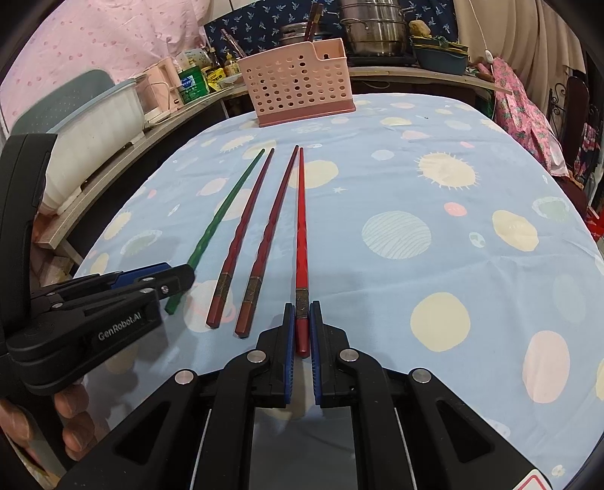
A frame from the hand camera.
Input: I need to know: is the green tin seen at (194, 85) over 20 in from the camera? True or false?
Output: true
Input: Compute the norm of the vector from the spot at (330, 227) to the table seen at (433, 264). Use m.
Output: 0.078 m
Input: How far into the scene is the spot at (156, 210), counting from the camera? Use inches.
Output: 10.6 in
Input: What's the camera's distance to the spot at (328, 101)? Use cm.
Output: 34.7 cm
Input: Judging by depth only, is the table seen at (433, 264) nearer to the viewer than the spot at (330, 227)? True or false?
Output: true
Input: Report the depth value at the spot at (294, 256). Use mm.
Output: 160 mm
